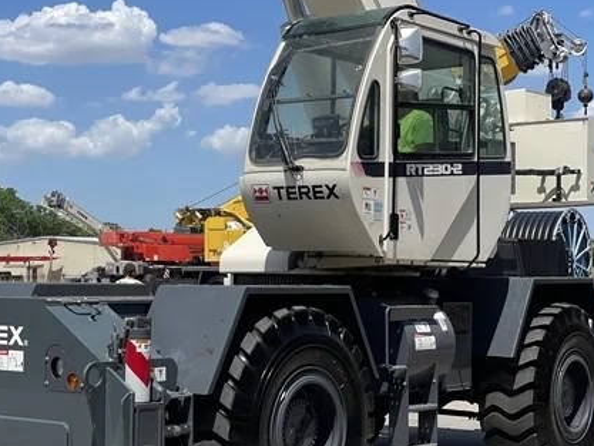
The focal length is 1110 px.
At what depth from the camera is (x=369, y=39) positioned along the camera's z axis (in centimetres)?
784

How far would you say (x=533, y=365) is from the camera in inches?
343

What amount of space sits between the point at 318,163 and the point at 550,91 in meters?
4.43

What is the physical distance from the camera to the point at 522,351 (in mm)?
8784

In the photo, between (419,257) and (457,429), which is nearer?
(419,257)

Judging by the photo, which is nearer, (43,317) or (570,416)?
(43,317)

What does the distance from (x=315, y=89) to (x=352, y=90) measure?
1.13 feet

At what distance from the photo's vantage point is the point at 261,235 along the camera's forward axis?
822 cm

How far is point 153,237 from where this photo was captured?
27.1m

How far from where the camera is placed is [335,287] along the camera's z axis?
278 inches

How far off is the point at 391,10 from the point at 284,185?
1473mm

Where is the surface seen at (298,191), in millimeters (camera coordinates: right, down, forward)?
(9, -217, 7696)

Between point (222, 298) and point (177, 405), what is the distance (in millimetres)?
701

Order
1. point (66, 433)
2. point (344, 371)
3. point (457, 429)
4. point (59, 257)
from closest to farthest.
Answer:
point (66, 433) < point (344, 371) < point (457, 429) < point (59, 257)

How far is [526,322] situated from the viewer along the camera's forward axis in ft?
29.3

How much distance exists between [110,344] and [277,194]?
2302 mm

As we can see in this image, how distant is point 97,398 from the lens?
18.8 ft

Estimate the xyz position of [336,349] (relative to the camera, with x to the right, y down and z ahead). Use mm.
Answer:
(249, 791, 6896)

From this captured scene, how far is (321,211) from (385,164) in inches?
21.8

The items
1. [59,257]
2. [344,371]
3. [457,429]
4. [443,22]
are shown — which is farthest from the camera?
[59,257]

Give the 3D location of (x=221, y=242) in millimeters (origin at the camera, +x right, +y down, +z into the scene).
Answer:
(-1517, 400, 22188)

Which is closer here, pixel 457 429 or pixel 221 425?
pixel 221 425

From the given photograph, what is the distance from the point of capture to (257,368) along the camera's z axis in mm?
6288
